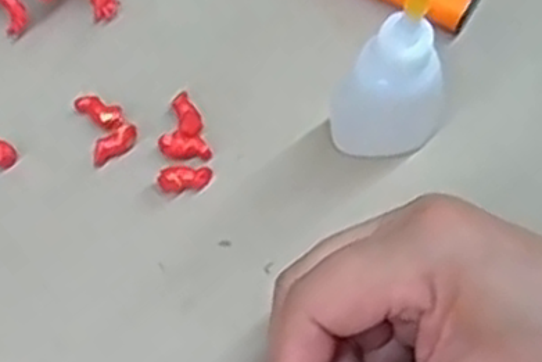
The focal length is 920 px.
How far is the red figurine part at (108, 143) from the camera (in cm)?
33.0
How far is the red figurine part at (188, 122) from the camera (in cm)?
32.7
